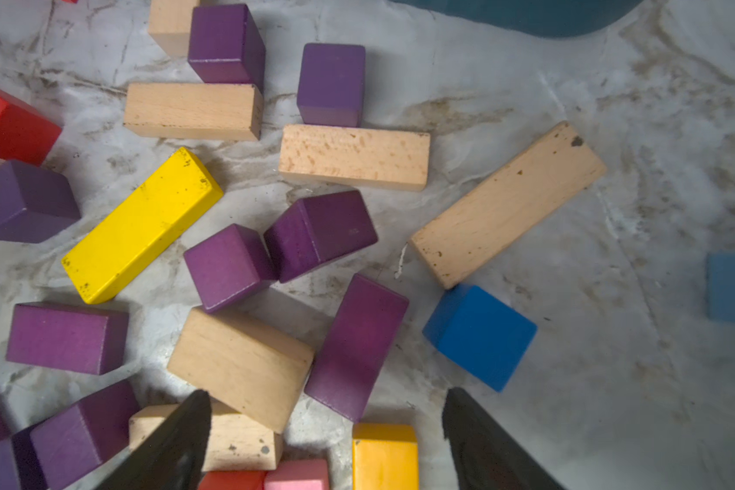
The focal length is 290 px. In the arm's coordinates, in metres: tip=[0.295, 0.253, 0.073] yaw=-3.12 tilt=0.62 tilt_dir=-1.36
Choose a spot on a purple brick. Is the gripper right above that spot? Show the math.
Purple brick: pixel (350, 358)
Going straight down, the gripper lands at: (342, 369)
Offset right in the image ≈ 0.003 m
Offset up in the image ≈ 0.005 m
Image right, in the arm's axes = (cos(yaw), sin(yaw)) = (cos(-3.12), sin(-3.12)) = (-1.000, -0.022)
Image up, in the arm's axes = (-sin(yaw), cos(yaw)) = (0.022, -1.000)
Move = offset right * image right + offset up * image up = 0.003 * (-1.000, -0.022) + 0.005 * (0.022, -1.000) = (-0.003, -0.005) m
New position = tip + move = (0.295, 0.253) + (-0.003, -0.005) = (0.292, 0.248) m
Distance to move = sqrt((-0.003)^2 + (-0.005)^2) = 0.006 m
Lined up (within 0.02 m)? 0.006 < 0.02, so yes
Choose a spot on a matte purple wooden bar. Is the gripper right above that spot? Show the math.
Matte purple wooden bar: pixel (81, 438)
Going straight down, the gripper lands at: (342, 369)
Offset right in the image ≈ -0.119 m
Offset up in the image ≈ -0.029 m
Image right, in the arm's axes = (cos(yaw), sin(yaw)) = (cos(-3.12), sin(-3.12)) = (-1.000, -0.022)
Image up, in the arm's axes = (-sin(yaw), cos(yaw)) = (0.022, -1.000)
Move = offset right * image right + offset up * image up = -0.119 * (-1.000, -0.022) + (-0.029) * (0.022, -1.000) = (0.118, 0.032) m
New position = tip + move = (0.295, 0.253) + (0.118, 0.032) = (0.413, 0.285) m
Distance to move = sqrt(0.118^2 + 0.032^2) = 0.122 m
Lined up (within 0.02 m)? 0.122 >= 0.02, so no
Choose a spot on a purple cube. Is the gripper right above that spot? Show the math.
Purple cube: pixel (333, 69)
Going straight down, the gripper lands at: (342, 369)
Offset right in the image ≈ -0.003 m
Offset up in the image ≈ 0.127 m
Image right, in the arm's axes = (cos(yaw), sin(yaw)) = (cos(-3.12), sin(-3.12)) = (-1.000, -0.022)
Image up, in the arm's axes = (-sin(yaw), cos(yaw)) = (0.022, -1.000)
Move = offset right * image right + offset up * image up = -0.003 * (-1.000, -0.022) + 0.127 * (0.022, -1.000) = (0.006, -0.127) m
New position = tip + move = (0.295, 0.253) + (0.006, -0.127) = (0.301, 0.126) m
Distance to move = sqrt(0.006^2 + (-0.127)^2) = 0.127 m
Lined up (within 0.02 m)? 0.127 >= 0.02, so no
